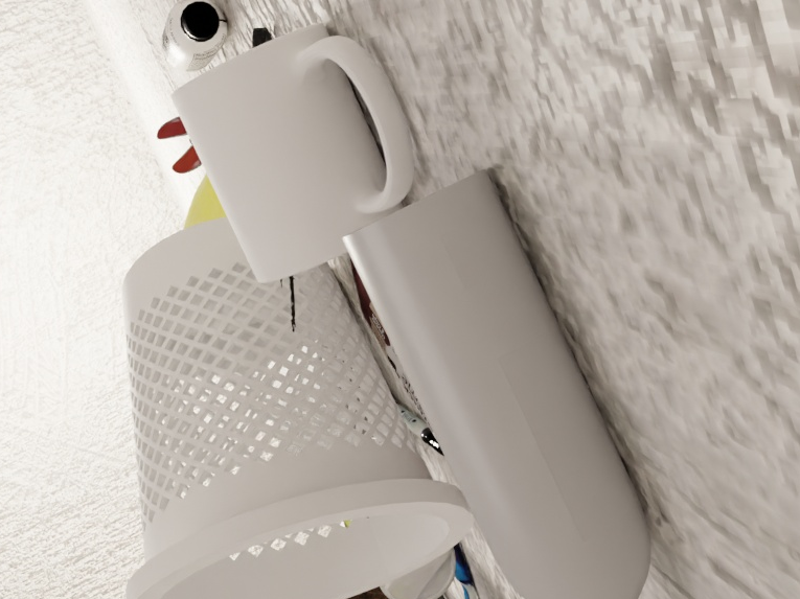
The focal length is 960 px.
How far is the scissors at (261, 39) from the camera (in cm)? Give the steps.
Edge pixels: (262, 26), (291, 330)
Physical span parallel to the image plane ≈ 16.6 cm
Span in pixels = √((291 - 262)² + (330 - 26)²) = 305 px
Distance = focal length · physical span / span in pixels = 960 · 16.6 / 305 = 52.2 cm
